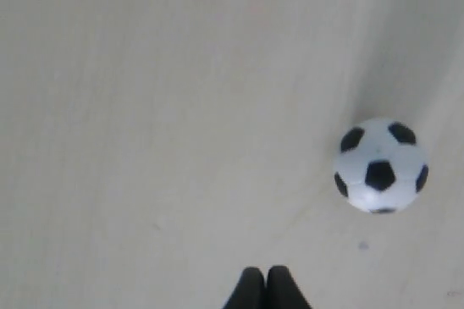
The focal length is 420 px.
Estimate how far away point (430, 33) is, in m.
0.162
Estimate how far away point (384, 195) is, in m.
0.142
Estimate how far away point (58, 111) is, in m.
0.164
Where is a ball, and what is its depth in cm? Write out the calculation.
Position in the image: (379, 165)
Edges: (334, 165), (428, 165)
Size in the image = 428 − 334 = 94 px
Actual size ≈ 3.1 cm
Distance = focal length × actual size ÷ size in the image = 420 × 3.1 ÷ 94 = 13.9 cm
